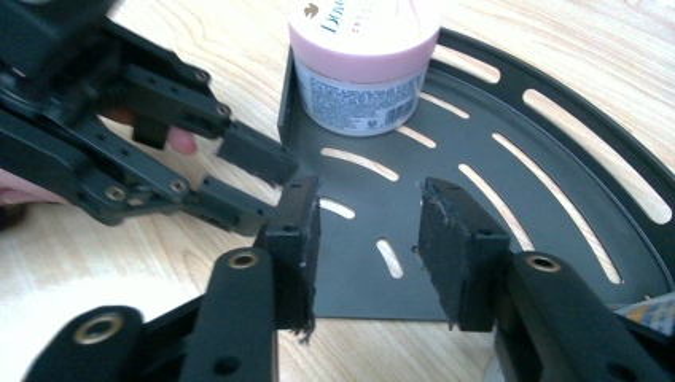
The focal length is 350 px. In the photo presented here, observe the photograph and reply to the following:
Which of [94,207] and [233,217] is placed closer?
[94,207]

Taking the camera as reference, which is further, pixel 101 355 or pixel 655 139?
pixel 655 139

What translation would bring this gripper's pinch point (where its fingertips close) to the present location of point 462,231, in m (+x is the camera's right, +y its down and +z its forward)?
(0.019, 0.003, -0.036)

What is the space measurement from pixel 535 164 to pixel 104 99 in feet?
0.84

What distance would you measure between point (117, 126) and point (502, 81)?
0.936 feet

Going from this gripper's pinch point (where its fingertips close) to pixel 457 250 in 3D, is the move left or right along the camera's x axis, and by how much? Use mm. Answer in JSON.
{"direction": "right", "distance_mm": 19}

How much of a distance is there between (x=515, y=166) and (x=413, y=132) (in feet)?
0.24

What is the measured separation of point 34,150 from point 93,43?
0.06 metres

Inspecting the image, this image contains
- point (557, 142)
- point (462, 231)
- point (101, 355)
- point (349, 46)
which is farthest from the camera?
point (557, 142)

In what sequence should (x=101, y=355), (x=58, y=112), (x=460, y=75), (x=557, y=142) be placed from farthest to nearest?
(x=460, y=75)
(x=557, y=142)
(x=58, y=112)
(x=101, y=355)

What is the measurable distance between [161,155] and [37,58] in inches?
4.64

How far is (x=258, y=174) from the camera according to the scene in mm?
192

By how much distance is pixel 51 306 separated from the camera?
0.614 feet

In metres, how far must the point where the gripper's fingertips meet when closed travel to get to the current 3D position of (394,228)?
0.10

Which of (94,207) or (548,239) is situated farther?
(548,239)

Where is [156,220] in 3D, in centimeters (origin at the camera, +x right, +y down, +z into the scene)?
(-11.2, 1.9, 21.4)

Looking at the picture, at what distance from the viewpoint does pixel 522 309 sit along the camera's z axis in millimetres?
62

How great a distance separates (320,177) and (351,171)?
21 millimetres

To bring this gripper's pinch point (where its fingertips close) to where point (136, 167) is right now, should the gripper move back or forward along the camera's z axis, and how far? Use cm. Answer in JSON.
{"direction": "forward", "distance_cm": 2.5}

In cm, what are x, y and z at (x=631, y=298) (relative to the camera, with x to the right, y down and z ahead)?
(15.9, 5.8, 18.5)

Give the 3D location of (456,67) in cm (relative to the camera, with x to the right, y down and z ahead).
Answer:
(9.3, -9.6, 26.9)

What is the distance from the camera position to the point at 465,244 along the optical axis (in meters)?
0.07

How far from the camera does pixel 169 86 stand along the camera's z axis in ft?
0.55

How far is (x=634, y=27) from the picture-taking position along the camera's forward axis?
318 mm

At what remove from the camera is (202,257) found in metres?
0.20

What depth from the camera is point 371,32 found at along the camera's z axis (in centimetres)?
19.6

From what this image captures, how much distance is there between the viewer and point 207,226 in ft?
0.69
